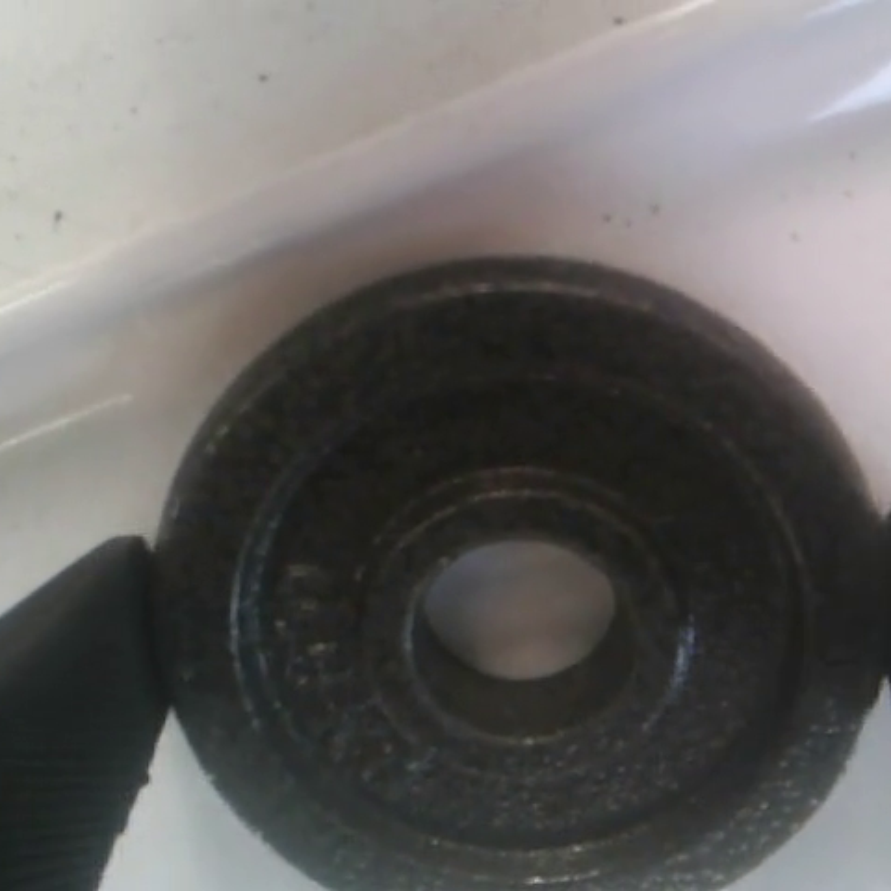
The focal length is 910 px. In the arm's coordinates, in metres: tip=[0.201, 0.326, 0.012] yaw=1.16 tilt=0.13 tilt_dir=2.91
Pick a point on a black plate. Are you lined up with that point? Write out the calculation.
Black plate: at (518, 593)
Spot straight below the gripper: (498, 647)
Offset right in the picture: about 0.003 m
Offset up in the picture: about 0.007 m
Picture right, in the arm's axes = (cos(yaw), sin(yaw)) = (cos(1.16), sin(1.16)) = (0.399, 0.917)
Picture up, in the arm's axes = (-sin(yaw), cos(yaw)) = (-0.917, 0.399)
Move = offset right * picture right + offset up * picture up = 0.003 * (0.399, 0.917) + 0.007 * (-0.917, 0.399) = (-0.005, 0.006) m
Goal = tip + move = (0.201, 0.326) + (-0.005, 0.006) = (0.196, 0.332) m
Length of the move = sqrt((-0.005)^2 + 0.006^2) = 0.008 m
Lined up (within 0.02 m)? 0.008 < 0.02, so yes
